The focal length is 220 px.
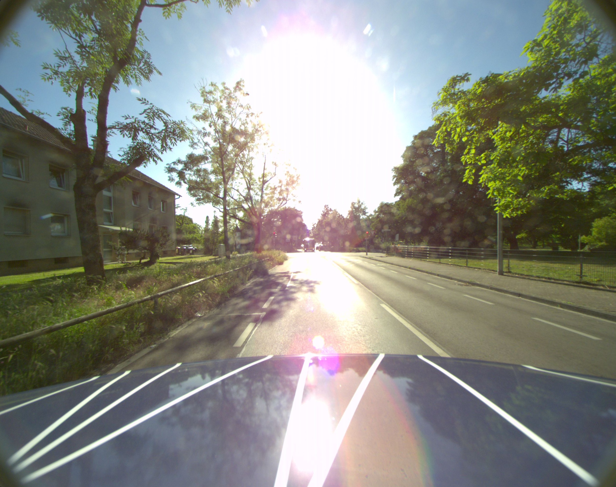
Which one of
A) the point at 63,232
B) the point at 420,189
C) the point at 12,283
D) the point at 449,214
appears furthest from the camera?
the point at 420,189

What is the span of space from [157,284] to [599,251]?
3135 centimetres

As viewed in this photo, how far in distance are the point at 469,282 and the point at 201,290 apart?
33.4 ft

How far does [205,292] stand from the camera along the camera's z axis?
6.03 meters

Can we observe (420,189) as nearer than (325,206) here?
Yes

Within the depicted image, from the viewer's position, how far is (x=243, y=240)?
182 feet

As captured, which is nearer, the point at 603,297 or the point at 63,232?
the point at 603,297

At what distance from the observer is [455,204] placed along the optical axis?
19744 mm

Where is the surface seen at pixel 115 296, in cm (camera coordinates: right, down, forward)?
(-487, 128, 545)

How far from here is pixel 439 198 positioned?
83.3ft

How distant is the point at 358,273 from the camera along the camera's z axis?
484 inches

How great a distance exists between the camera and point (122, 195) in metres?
5.88

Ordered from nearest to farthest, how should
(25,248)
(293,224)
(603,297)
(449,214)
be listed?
(603,297)
(25,248)
(449,214)
(293,224)

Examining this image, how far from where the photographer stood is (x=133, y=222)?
18486 mm

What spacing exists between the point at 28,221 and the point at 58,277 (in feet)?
14.0

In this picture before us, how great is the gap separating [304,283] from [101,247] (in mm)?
15531

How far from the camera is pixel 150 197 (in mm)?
21003

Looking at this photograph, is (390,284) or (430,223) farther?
(430,223)

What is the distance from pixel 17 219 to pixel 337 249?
4749cm

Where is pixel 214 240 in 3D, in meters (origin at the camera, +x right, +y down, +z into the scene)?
(-12.19, -0.76, 27.78)

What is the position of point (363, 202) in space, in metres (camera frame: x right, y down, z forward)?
(15.91, -12.56, 63.23)

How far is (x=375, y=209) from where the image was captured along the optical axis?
97.5 feet

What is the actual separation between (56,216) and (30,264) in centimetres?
310
